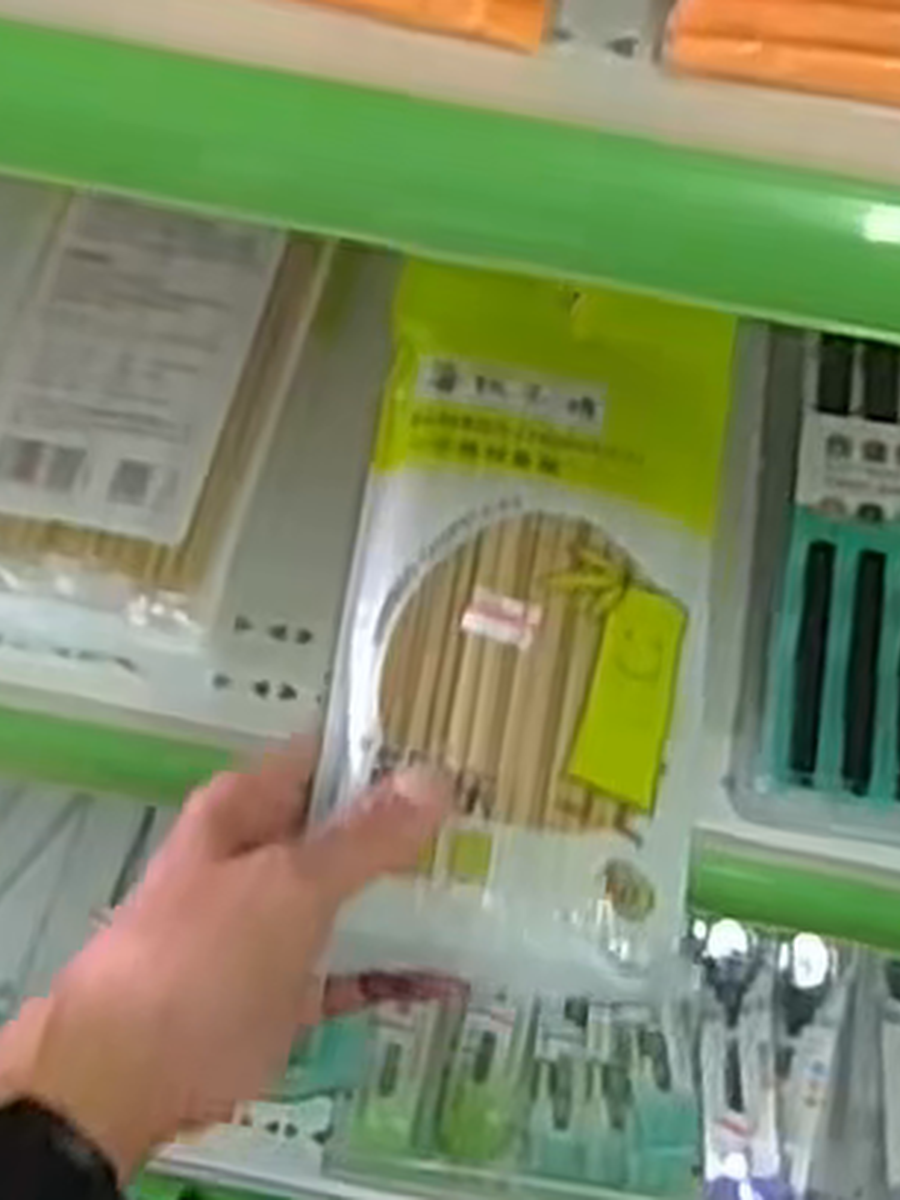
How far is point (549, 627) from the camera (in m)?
0.592
